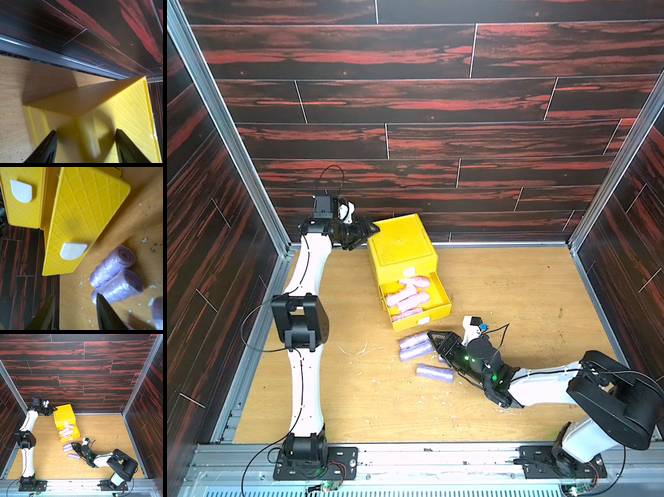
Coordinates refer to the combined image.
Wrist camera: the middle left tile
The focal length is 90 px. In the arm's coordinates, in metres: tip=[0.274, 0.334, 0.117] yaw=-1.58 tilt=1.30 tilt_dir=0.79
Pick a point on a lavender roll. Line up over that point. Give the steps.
Lavender roll: pixel (119, 288)
Going straight down, the gripper lands at: (132, 294)
Offset right in the image ≈ -0.015 m
Offset up in the image ≈ 0.006 m
Image right, in the arm's axes = (cos(yaw), sin(yaw)) = (cos(-1.58), sin(-1.58)) = (-0.009, -1.000)
Image up, in the arm's axes = (-sin(yaw), cos(yaw)) = (1.000, -0.009)
Move = offset right · image right + offset up · image up = -0.015 · (-0.009, -1.000) + 0.006 · (1.000, -0.009) = (0.006, 0.015) m
Goal = tip + move = (0.274, 0.334) + (0.006, 0.015) = (0.280, 0.349) m
Length of the move = √(0.006² + 0.015²) = 0.016 m
Lined up already (within 0.02 m)? 0.016 < 0.02, so yes
